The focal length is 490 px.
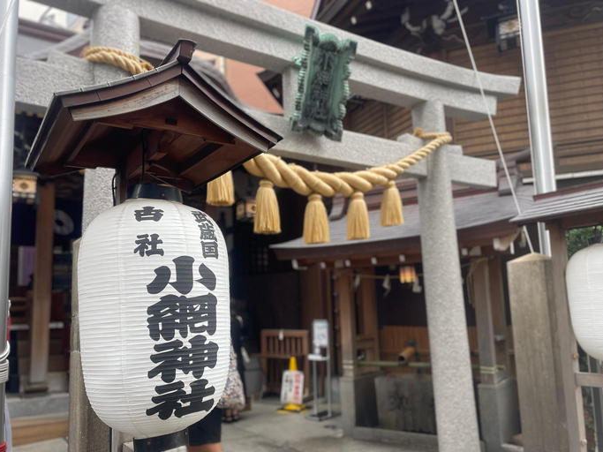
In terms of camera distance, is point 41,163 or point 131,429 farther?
point 41,163

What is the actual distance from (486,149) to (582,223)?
475cm

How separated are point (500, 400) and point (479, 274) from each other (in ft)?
5.47

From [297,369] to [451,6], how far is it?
7249 millimetres

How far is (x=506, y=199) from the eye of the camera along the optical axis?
654 centimetres

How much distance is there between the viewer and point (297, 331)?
969 cm

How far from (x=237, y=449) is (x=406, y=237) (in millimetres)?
3702

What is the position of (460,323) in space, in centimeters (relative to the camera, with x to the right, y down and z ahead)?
(170, 105, 524)

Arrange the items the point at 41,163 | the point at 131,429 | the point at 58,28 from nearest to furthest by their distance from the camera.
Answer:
1. the point at 131,429
2. the point at 41,163
3. the point at 58,28

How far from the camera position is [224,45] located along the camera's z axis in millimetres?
3917

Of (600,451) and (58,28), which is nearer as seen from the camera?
(600,451)

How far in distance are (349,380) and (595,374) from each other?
14.4 feet

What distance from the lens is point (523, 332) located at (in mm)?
4170

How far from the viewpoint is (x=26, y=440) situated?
20.4 ft

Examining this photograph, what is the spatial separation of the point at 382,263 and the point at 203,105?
5560 mm

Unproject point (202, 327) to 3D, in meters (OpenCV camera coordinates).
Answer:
(-0.43, 0.44, 2.09)

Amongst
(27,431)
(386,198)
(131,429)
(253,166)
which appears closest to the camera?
(131,429)

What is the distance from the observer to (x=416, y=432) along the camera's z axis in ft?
23.5

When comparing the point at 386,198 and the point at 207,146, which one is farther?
the point at 386,198

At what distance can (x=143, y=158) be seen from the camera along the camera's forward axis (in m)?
2.30

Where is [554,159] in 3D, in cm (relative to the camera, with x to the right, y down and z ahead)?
(401, -106, 777)

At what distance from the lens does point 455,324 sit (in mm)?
5216

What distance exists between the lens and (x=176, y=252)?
208 centimetres
